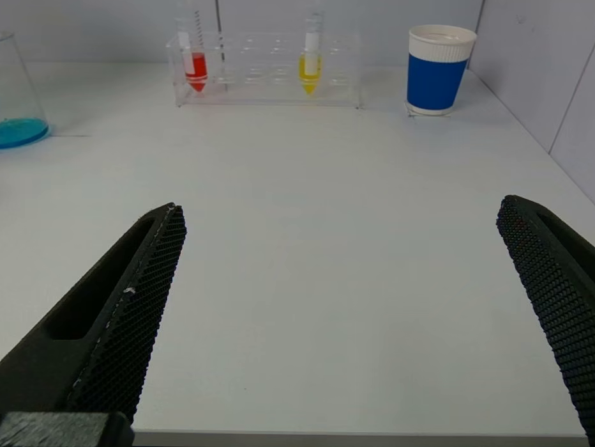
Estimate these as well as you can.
the point at (71, 181) observed depth:
397 mm.
the point at (29, 207) depth value:
365 mm.
the point at (179, 185) z distance from camera:
392 mm.
